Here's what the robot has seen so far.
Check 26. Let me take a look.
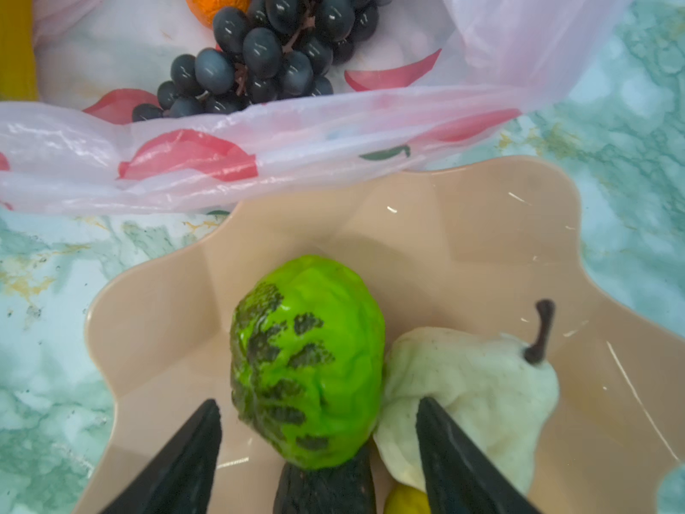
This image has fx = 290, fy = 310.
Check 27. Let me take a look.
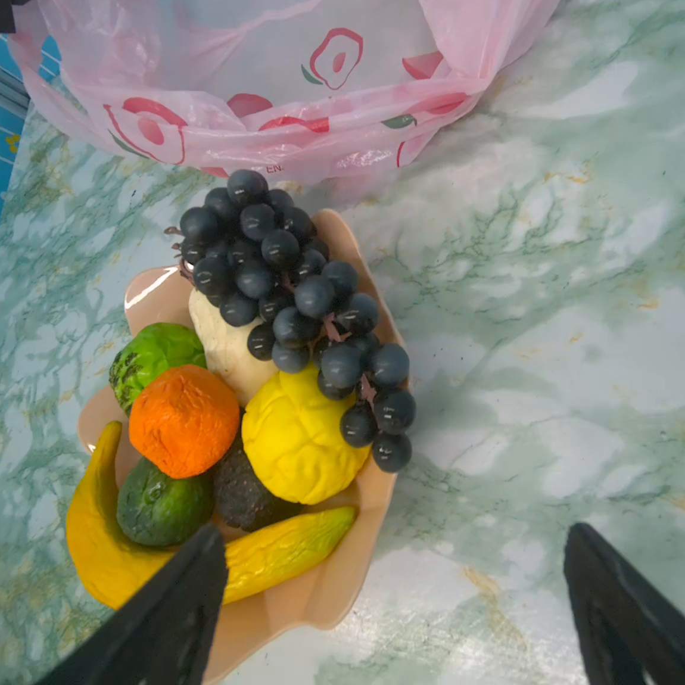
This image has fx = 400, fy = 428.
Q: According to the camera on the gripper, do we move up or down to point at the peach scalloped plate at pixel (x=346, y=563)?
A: Down
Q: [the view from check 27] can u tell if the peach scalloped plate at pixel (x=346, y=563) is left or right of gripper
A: Left
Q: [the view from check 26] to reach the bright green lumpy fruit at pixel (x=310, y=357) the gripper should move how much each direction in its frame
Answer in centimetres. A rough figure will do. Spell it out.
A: Left: zero centimetres, then up: two centimetres, then forward: one centimetre
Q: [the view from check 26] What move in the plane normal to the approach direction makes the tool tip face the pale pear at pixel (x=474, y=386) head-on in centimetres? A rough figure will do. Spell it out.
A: Right: six centimetres, then up: zero centimetres
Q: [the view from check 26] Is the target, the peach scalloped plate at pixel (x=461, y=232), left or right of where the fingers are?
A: Right
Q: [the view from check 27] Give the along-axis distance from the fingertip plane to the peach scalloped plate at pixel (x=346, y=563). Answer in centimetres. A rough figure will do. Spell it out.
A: Six centimetres
